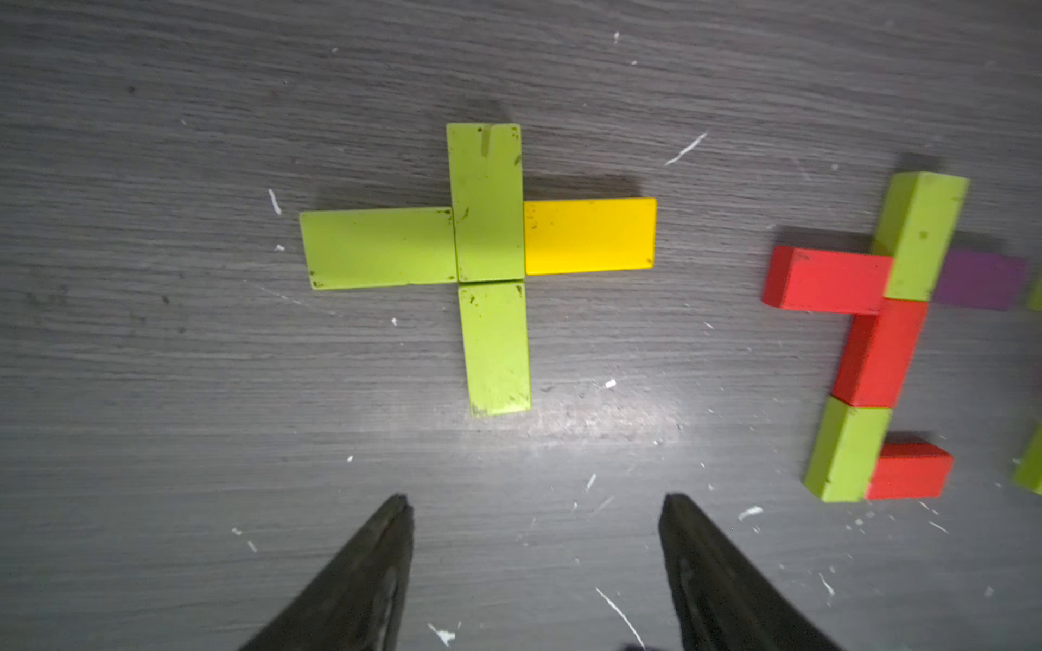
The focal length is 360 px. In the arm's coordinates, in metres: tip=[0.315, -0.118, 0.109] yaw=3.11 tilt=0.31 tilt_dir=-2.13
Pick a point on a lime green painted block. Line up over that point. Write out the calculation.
Lime green painted block: at (392, 247)
Where the gripper would land: (504, 389)
Error right in the image ≈ -0.046 m
Error up in the image ≈ 0.064 m
Image right, in the arm's axes = (cos(yaw), sin(yaw)) = (cos(3.11), sin(3.11)) = (-1.000, 0.032)
Image up, in the arm's axes = (-sin(yaw), cos(yaw)) = (-0.032, -1.000)
Move = error right × image right + error up × image up = -0.046 × (-1.000, 0.032) + 0.064 × (-0.032, -1.000) = (0.044, -0.065) m
Target = tip + move = (0.315, -0.118) + (0.044, -0.065) = (0.359, -0.183) m
Distance to move = √(0.044² + (-0.065)²) = 0.078 m
Lined up before the move (within 0.02 m)? 0.078 ≥ 0.02, so no
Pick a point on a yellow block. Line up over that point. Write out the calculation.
Yellow block: at (584, 234)
Where the gripper would land: (504, 389)
Error right in the image ≈ 0.037 m
Error up in the image ≈ 0.069 m
Image right, in the arm's axes = (cos(yaw), sin(yaw)) = (cos(3.11), sin(3.11)) = (-1.000, 0.032)
Image up, in the arm's axes = (-sin(yaw), cos(yaw)) = (-0.032, -1.000)
Move = error right × image right + error up × image up = 0.037 × (-1.000, 0.032) + 0.069 × (-0.032, -1.000) = (-0.039, -0.068) m
Target = tip + move = (0.315, -0.118) + (-0.039, -0.068) = (0.276, -0.186) m
Distance to move = √((-0.039)² + (-0.068)²) = 0.078 m
Lined up before the move (within 0.02 m)? 0.078 ≥ 0.02, so no
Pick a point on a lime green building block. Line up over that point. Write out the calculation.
Lime green building block: at (924, 195)
Where the gripper would land: (504, 389)
Error right in the image ≈ 0.205 m
Error up in the image ≈ 0.086 m
Image right, in the arm's axes = (cos(yaw), sin(yaw)) = (cos(3.11), sin(3.11)) = (-1.000, 0.032)
Image up, in the arm's axes = (-sin(yaw), cos(yaw)) = (-0.032, -1.000)
Move = error right × image right + error up × image up = 0.205 × (-1.000, 0.032) + 0.086 × (-0.032, -1.000) = (-0.208, -0.079) m
Target = tip + move = (0.315, -0.118) + (-0.208, -0.079) = (0.107, -0.197) m
Distance to move = √((-0.208)² + (-0.079)²) = 0.222 m
Lined up before the move (within 0.02 m)? 0.222 ≥ 0.02, so no
